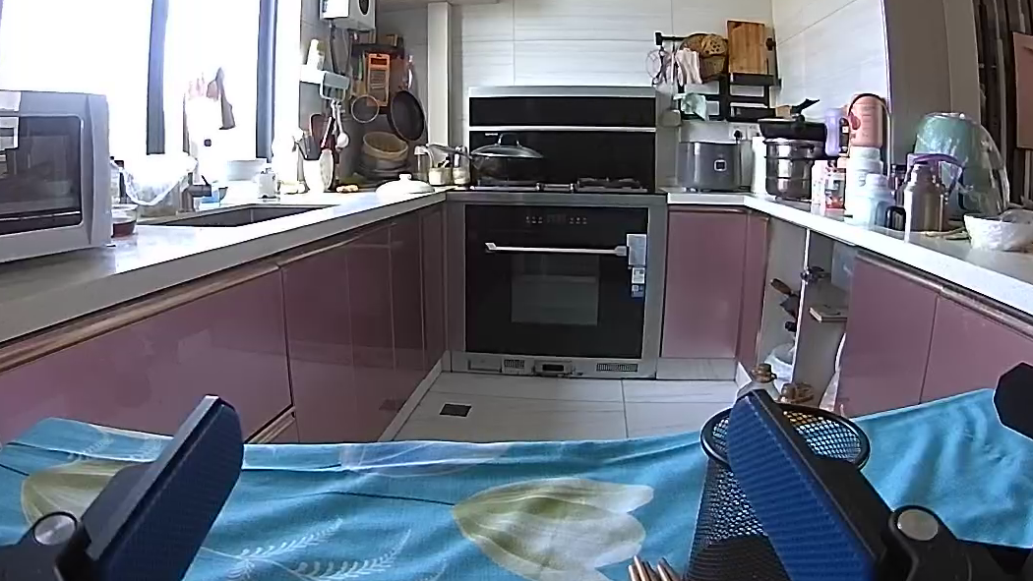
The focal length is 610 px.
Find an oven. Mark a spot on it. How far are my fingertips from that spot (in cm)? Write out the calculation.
Where the fingertips would meet: at (482, 386), depth ≈ 13.1 cm
Oven: at (556, 283), depth ≈ 251.5 cm
Ahead = object depth - fingertip depth = 251.5 - 13.1 = 238.4 cm
Right of the fingertips ≈ 30.4 cm
Down from the fingertips ≈ 19.5 cm
Straight-line distance = √(ahead² + right² + down²) = √(238.4² + 30.4² + 19.5²) = 241.1 cm
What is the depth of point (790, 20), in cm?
246.1
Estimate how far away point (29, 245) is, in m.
0.70
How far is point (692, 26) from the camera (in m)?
2.81
